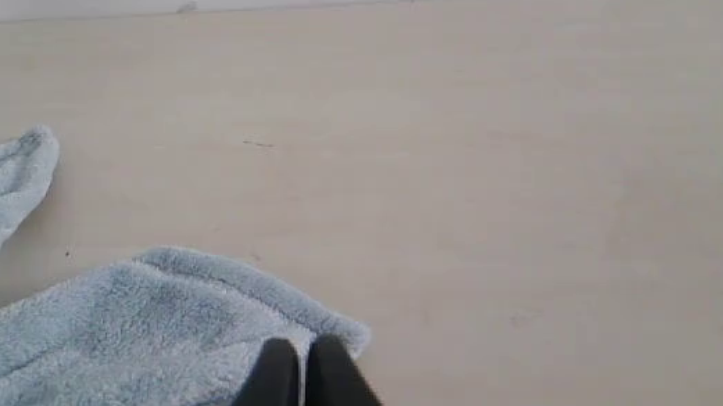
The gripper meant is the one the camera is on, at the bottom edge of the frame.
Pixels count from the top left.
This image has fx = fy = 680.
> aligned with the towel near (179, 337) within 2 in?
(A) No
(B) Yes
A
> Suppose you drive the end effector forward by 9 in. Would you still come up short of the towel near (179, 337)?
(A) Yes
(B) No
B
